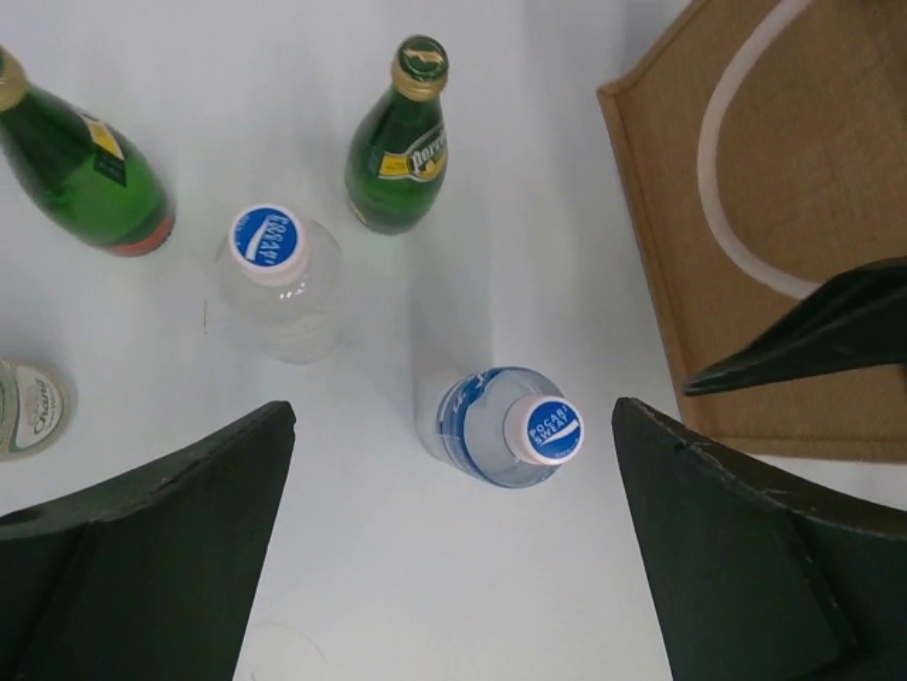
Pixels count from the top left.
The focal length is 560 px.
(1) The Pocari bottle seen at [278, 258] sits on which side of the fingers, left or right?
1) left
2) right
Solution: 1
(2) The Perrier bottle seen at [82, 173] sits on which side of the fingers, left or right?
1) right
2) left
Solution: 2
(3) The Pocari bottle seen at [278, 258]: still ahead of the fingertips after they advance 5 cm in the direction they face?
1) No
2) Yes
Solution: 2
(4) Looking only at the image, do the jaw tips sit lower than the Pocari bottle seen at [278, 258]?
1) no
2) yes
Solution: 2
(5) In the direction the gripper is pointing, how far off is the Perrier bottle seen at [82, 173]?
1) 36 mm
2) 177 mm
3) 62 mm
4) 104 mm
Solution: 2
